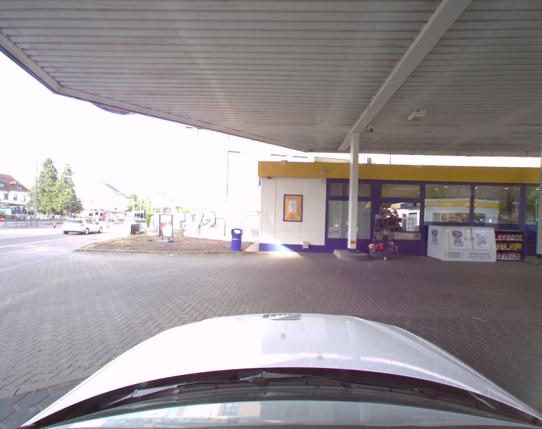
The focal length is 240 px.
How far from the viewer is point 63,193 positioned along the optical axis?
214 ft

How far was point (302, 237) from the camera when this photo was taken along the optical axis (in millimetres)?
9277

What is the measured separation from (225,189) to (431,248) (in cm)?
3451

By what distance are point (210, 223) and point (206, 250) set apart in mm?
7283

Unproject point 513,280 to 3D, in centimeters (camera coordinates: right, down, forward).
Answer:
(619, 165, 573)

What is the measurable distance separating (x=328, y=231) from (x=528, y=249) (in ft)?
25.2

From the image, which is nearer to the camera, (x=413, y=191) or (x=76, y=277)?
(x=76, y=277)

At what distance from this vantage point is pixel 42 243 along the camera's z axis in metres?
15.1

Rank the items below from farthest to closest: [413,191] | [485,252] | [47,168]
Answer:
1. [47,168]
2. [413,191]
3. [485,252]

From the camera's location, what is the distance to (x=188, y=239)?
16.1m

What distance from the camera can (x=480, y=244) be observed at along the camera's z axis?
7.92m

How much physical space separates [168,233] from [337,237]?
915 centimetres

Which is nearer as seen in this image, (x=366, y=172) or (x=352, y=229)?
(x=352, y=229)

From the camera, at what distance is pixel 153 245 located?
11763mm

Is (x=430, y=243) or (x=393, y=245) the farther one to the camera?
(x=430, y=243)

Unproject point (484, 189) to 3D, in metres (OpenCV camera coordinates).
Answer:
(9.64, -1.12, 10.37)

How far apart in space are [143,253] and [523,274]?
42.6 feet

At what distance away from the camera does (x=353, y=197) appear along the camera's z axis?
8316 mm

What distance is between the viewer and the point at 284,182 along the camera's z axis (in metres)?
9.40

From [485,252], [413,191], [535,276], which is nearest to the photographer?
[535,276]

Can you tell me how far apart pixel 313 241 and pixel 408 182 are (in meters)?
4.32

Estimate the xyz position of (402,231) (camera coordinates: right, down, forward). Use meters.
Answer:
(5.15, 0.66, 9.05)

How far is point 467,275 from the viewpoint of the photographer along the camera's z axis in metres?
6.15
